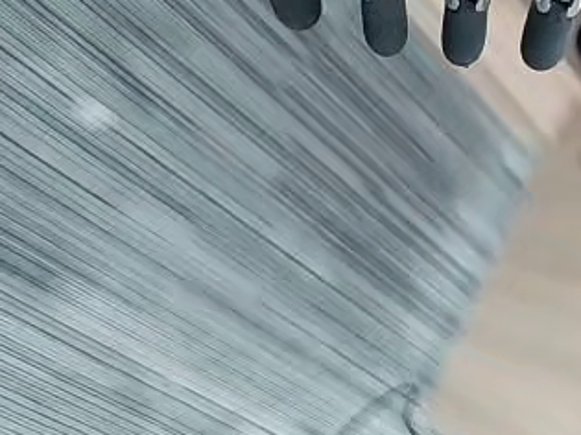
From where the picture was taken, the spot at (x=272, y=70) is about 671mm away.
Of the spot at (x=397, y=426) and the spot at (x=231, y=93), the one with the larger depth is the spot at (x=397, y=426).
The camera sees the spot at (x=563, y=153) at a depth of 694mm.
